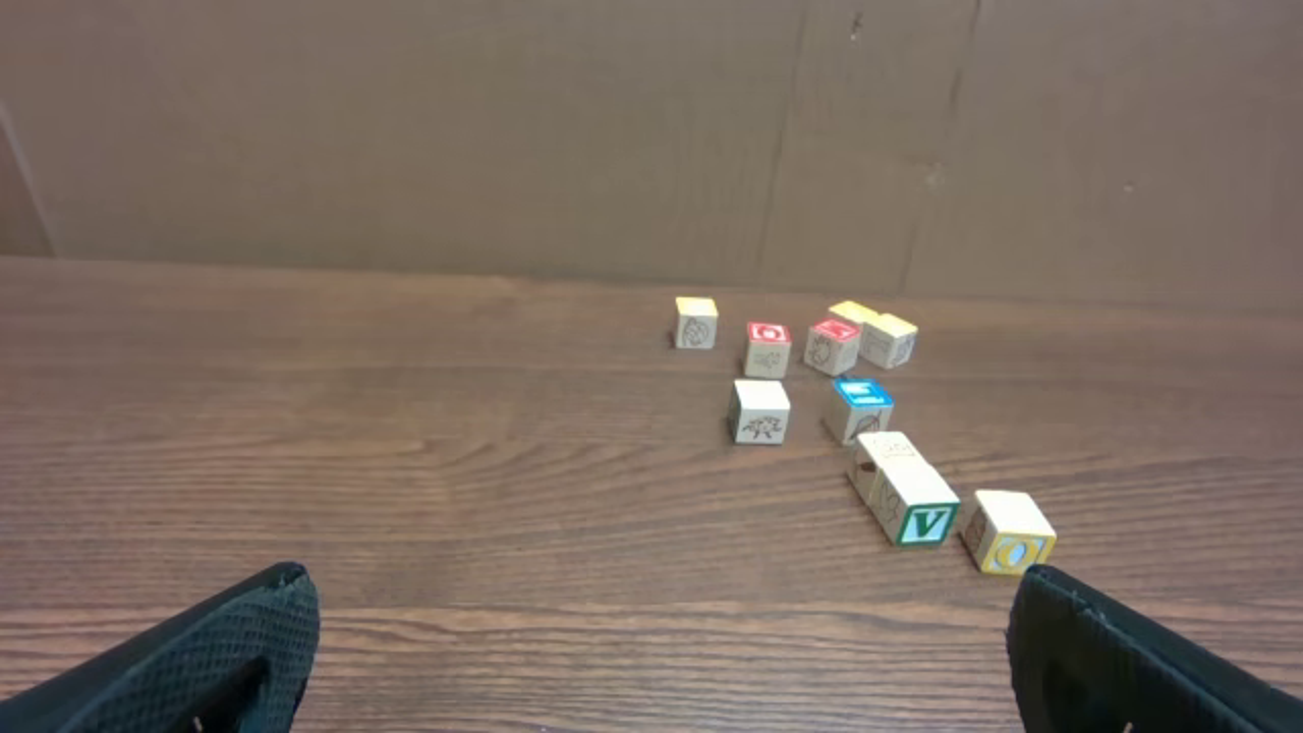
1. If this image loads line by line from the top down, which of the pale block near 1006,532 or the blue-faced cube near 858,410 appears on screen first?
The blue-faced cube
2. If the camera were level and pointing due south, would the pale block near 1006,532 be toward the east or west?
West
3. To drag the pale block near 1006,532 toward the centre of the photo, which way should it be pulled, right or left?
Left
